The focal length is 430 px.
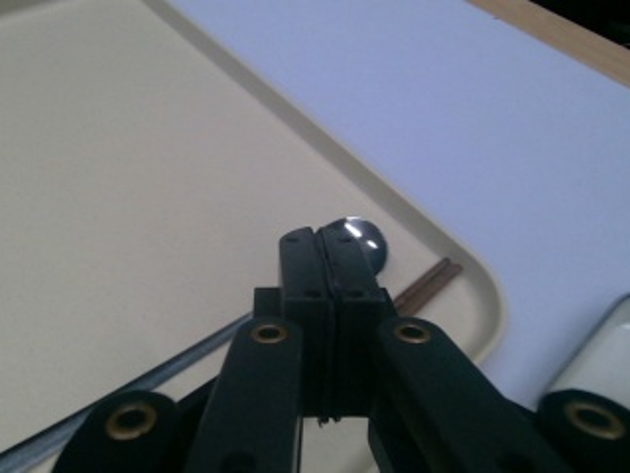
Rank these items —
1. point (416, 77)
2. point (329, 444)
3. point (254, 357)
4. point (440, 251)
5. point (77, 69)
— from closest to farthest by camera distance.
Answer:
point (254, 357), point (329, 444), point (440, 251), point (77, 69), point (416, 77)

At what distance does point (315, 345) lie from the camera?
0.259 ft

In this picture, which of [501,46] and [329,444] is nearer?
[329,444]

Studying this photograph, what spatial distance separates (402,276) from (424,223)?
30 mm

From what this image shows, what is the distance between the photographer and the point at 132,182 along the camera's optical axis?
22.3 cm

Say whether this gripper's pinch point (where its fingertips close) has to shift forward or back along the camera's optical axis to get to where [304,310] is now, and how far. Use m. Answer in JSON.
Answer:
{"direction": "back", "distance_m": 0.034}

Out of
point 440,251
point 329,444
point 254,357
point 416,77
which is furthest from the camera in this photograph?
point 416,77

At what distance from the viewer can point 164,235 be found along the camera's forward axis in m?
0.207

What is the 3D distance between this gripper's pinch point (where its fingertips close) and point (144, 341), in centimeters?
10.4

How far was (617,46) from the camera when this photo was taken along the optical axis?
15.94 inches

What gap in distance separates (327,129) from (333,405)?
0.629ft

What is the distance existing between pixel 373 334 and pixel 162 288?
141 mm

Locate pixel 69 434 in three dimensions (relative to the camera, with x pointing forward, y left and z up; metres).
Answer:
(0.154, 0.093, -0.075)

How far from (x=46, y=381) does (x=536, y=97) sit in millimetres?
340

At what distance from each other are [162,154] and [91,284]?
86 mm

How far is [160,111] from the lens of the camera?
0.838 ft

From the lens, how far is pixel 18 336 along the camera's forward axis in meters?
0.170

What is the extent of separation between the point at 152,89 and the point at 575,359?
0.274 metres

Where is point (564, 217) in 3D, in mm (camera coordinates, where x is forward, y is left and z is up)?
(252, -139, 11)

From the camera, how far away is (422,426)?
0.185 ft

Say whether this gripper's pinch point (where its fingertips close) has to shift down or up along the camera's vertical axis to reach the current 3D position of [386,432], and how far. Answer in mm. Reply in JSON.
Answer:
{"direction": "down", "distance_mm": 25}

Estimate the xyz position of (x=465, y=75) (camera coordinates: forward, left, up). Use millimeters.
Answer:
(317, -108, 116)

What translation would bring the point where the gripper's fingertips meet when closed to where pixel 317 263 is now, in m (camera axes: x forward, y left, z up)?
(-0.020, -0.001, 0.001)

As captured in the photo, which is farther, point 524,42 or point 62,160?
point 524,42

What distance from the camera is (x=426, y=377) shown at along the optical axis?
0.204ft

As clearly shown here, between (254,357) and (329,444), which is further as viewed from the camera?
(329,444)

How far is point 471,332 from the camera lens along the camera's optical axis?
0.199m
